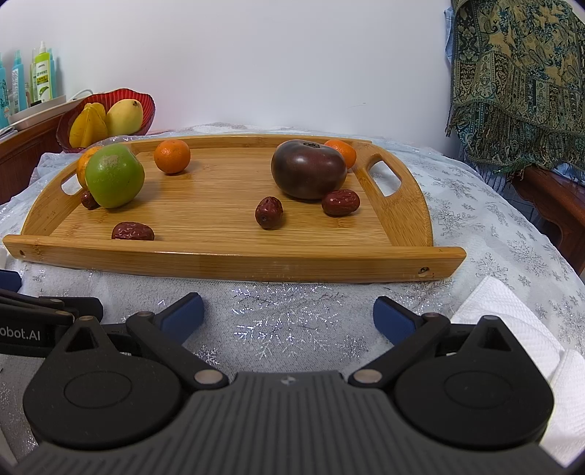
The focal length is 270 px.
less depth (point (460, 146) vs point (199, 353)): point (199, 353)
point (317, 156) distance to camera: 214 mm
sensor-to-point (415, 102) distance: 588 mm
point (277, 121) z distance from camera: 636 mm
point (277, 121) to point (262, 57) dist: 171 mm
point (262, 57) depth value: 544 mm
point (231, 53) z-depth: 538 mm
